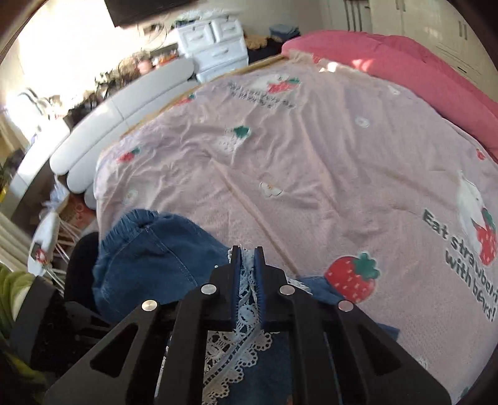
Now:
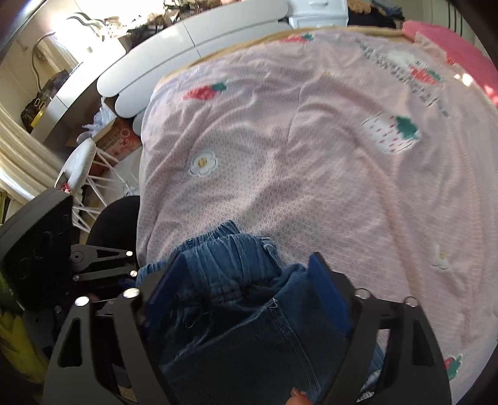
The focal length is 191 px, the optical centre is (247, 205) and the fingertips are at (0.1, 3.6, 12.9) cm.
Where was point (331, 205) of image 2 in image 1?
[190, 190]
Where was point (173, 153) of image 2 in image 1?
[114, 194]
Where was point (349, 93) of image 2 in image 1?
[207, 129]
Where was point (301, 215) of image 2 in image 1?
[174, 200]
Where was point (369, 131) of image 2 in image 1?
[217, 146]
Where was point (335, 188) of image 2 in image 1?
[193, 183]
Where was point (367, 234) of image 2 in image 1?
[213, 197]
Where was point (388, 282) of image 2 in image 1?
[232, 215]
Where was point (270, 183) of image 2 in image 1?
[160, 191]
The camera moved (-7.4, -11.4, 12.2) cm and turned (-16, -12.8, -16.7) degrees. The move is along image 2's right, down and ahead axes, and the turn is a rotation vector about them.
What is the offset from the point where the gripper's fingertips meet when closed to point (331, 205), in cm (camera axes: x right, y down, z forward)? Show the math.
Same point in image 1: (190, 190)
Lens distortion: too large to triangulate
Depth by eye ≈ 15.2 cm
Right of the camera ≈ 7.1 cm
Down from the camera ≈ 0.0 cm
From the fingertips = (right, down, depth) - fingertips = (7.1, 0.0, 15.2) - (0.1, 3.6, 12.9) = (7.0, -3.6, 2.3) cm
Between the fingers? no
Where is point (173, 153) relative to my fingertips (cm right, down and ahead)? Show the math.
Same point in image 1: (114, 194)
Lens distortion: too large to triangulate
Depth by eye ≈ 20.6 cm
Right of the camera ≈ -8.7 cm
Down from the camera ≈ -6.0 cm
From the fingertips = (right, down, depth) - fingertips = (-8.7, -6.0, 20.6) - (0.1, 3.6, 12.9) = (-8.8, -9.6, 7.7) cm
Between the fingers? no
